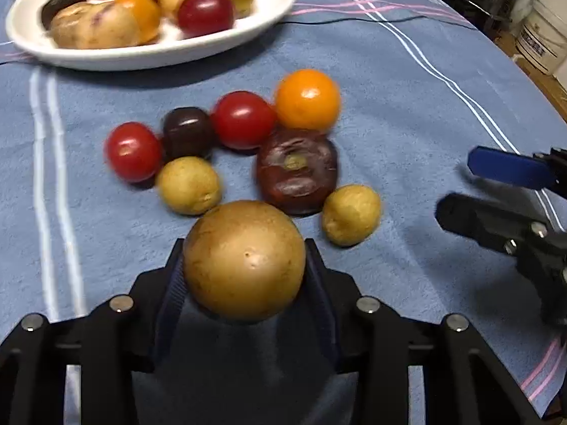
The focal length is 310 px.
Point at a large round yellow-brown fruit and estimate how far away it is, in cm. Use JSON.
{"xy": [244, 252], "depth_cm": 9.6}
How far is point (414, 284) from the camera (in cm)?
12.3
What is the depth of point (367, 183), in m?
0.155
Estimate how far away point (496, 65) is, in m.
0.272
